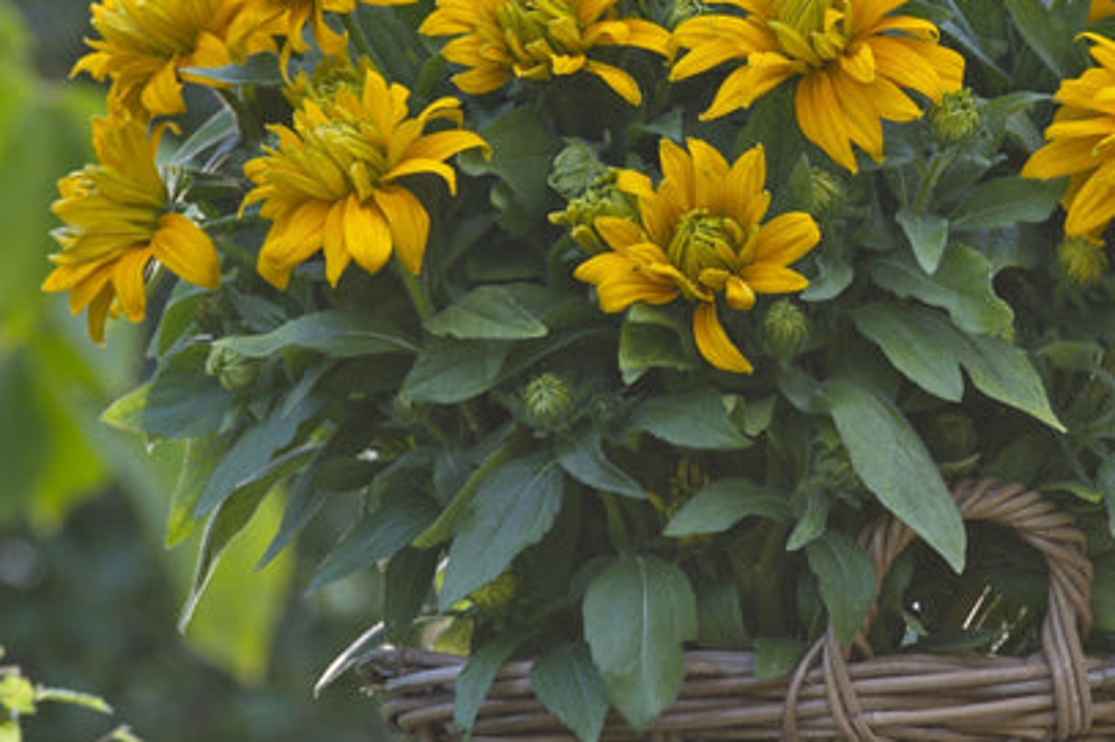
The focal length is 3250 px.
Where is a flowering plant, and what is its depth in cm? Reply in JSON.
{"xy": [749, 214], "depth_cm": 97.6}
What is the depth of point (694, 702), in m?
1.005
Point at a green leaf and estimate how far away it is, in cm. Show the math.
Location: (321, 338)
Opposite edges: (215, 346), (412, 338)
Apparent span = sqrt((412 - 215)^2 + (346 - 338)^2) = 197 px
Real span: about 6.1 cm
Depth = focal length * real span / apparent span = 3250 * 6.1 / 197 = 100.6 cm
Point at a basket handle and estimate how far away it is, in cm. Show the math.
Location: (1053, 628)
Opposite edges: (787, 702), (1088, 557)
Apparent span = sqrt((1088 - 787)^2 + (702 - 557)^2) = 334 px
Real span: about 10.3 cm
Depth = focal length * real span / apparent span = 3250 * 10.3 / 334 = 100.2 cm
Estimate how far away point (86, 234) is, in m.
1.039
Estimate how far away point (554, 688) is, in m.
0.996
